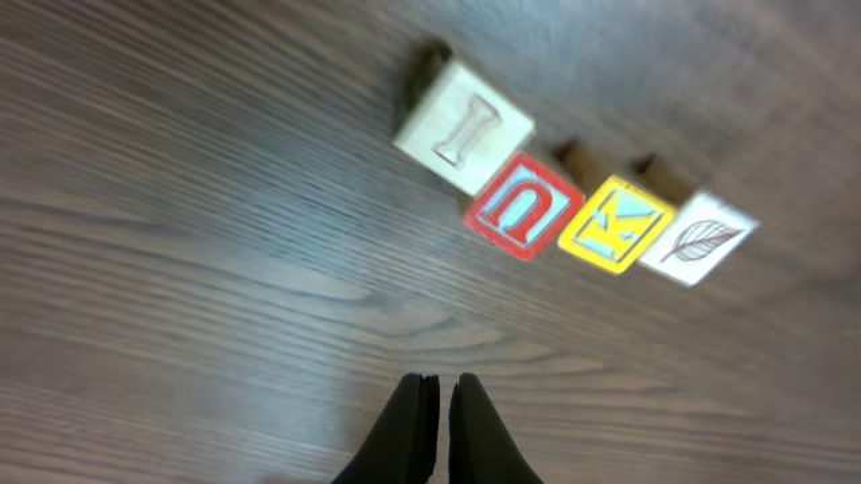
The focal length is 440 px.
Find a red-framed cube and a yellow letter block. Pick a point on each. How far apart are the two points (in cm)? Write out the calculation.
Red-framed cube: at (528, 203), depth ≈ 13.7 cm
Yellow letter block: at (623, 217), depth ≈ 14.1 cm
Difference in the image plane ≈ 3.2 cm
Depth difference = 14.1 - 13.7 = 0.4 cm
Total distance = √(difference in the image plane² + depth difference²) = √(3.2² + 0.4²) = 3.2 cm
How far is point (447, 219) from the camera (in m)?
0.173
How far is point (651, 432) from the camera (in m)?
0.265
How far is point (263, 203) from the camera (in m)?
0.164
